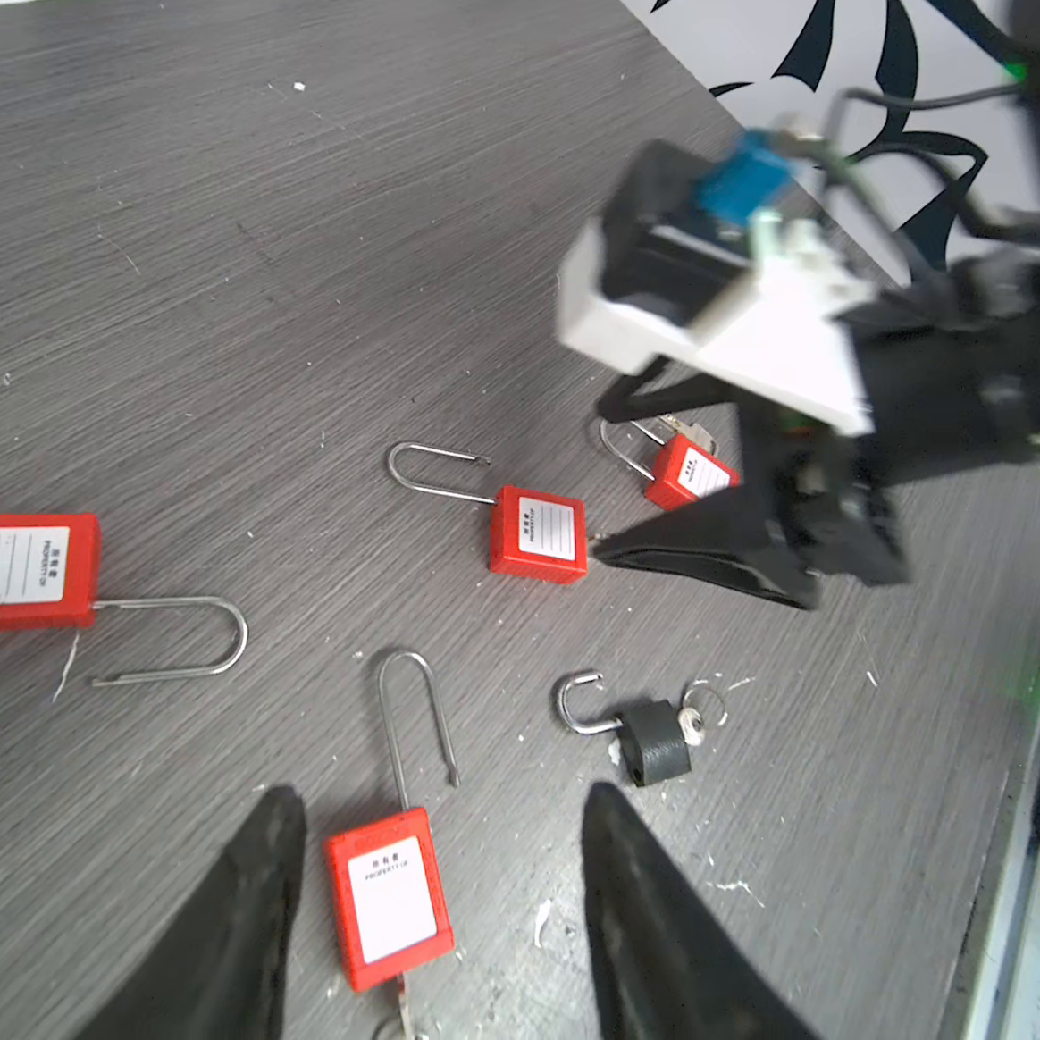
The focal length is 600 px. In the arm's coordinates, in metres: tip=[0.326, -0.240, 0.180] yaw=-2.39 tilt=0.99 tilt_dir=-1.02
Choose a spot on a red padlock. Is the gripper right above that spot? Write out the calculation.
Red padlock: pixel (393, 918)
Where the gripper would land: (307, 825)
Gap right in the picture ≈ 0.031 m
Gap up in the picture ≈ -0.029 m
Picture right, in the arm's axes = (cos(yaw), sin(yaw)) = (cos(-2.39), sin(-2.39)) = (-0.731, -0.683)
Picture up, in the arm's axes = (-sin(yaw), cos(yaw)) = (0.683, -0.731)
Move = gap right · picture right + gap up · picture up = 0.031 · (-0.731, -0.683) + (-0.029) · (0.683, -0.731) = (-0.042, 0.000) m
Target = tip + move = (0.326, -0.240) + (-0.042, 0.000) = (0.284, -0.240) m
Distance to move = √((-0.042)² + 0.000²) = 0.042 m
Lined up (within 0.02 m)? 0.042 ≥ 0.02, so no
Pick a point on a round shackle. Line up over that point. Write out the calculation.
Round shackle: pixel (406, 446)
Where the gripper would land: (307, 825)
Gap right in the picture ≈ 0.036 m
Gap up in the picture ≈ 0.165 m
Picture right, in the arm's axes = (cos(yaw), sin(yaw)) = (cos(-2.39), sin(-2.39)) = (-0.731, -0.683)
Picture up, in the arm's axes = (-sin(yaw), cos(yaw)) = (0.683, -0.731)
Move = gap right · picture right + gap up · picture up = 0.036 · (-0.731, -0.683) + 0.165 · (0.683, -0.731) = (0.086, -0.145) m
Target = tip + move = (0.326, -0.240) + (0.086, -0.145) = (0.412, -0.385) m
Distance to move = √(0.086² + (-0.145)²) = 0.169 m
Lined up before the move (within 0.02 m)? 0.169 ≥ 0.02, so no
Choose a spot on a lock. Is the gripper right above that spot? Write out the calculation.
Lock: pixel (536, 520)
Where the gripper would land: (307, 825)
Gap right in the picture ≈ 0.100 m
Gap up in the picture ≈ 0.126 m
Picture right, in the arm's axes = (cos(yaw), sin(yaw)) = (cos(-2.39), sin(-2.39)) = (-0.731, -0.683)
Picture up, in the arm's axes = (-sin(yaw), cos(yaw)) = (0.683, -0.731)
Move = gap right · picture right + gap up · picture up = 0.100 · (-0.731, -0.683) + 0.126 · (0.683, -0.731) = (0.013, -0.160) m
Target = tip + move = (0.326, -0.240) + (0.013, -0.160) = (0.339, -0.400) m
Distance to move = √(0.013² + (-0.160)²) = 0.161 m
Lined up (within 0.02 m)? 0.161 ≥ 0.02, so no
